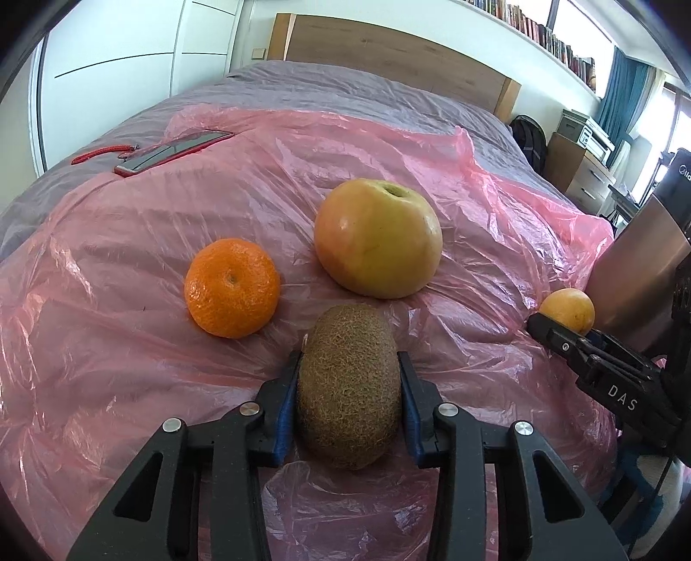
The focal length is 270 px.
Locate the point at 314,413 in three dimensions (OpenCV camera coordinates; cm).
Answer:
(-1.1, 4.0, 8.1)

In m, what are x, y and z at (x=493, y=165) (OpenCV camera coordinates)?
(0.327, -0.282, 0.477)

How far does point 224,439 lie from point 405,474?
6.8cm

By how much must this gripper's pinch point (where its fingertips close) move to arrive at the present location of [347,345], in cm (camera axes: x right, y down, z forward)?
(0.1, -1.5, -3.6)

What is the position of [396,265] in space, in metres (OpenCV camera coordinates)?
(0.023, -0.012, 0.122)

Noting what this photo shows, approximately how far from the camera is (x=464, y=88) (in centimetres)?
111.2

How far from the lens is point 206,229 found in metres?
0.136

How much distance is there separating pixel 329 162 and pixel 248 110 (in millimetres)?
253

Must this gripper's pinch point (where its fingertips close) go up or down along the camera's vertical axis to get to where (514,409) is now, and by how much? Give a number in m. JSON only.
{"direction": "down", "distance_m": 0.027}

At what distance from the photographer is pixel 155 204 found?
0.455ft

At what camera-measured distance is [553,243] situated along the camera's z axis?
234 millimetres

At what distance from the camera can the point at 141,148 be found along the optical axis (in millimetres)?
232

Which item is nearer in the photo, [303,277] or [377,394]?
[377,394]

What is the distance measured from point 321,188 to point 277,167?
0.045m

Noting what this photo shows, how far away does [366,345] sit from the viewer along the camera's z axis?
95 millimetres

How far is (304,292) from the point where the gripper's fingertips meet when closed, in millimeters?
40

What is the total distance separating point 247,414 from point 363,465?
43 millimetres

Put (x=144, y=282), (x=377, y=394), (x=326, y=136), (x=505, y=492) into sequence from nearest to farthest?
(x=505, y=492)
(x=377, y=394)
(x=144, y=282)
(x=326, y=136)

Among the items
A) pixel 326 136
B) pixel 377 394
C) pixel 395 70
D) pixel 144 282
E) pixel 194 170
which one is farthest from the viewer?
pixel 395 70

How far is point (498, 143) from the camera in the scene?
943 mm

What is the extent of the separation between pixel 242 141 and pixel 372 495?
30.2 cm

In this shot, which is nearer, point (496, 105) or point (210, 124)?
point (210, 124)

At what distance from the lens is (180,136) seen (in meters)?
0.265

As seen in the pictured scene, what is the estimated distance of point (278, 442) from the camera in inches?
2.62

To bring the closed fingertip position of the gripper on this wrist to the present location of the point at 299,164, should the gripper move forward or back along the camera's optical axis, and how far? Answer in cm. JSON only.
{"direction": "forward", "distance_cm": 6.5}

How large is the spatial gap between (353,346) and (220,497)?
67mm
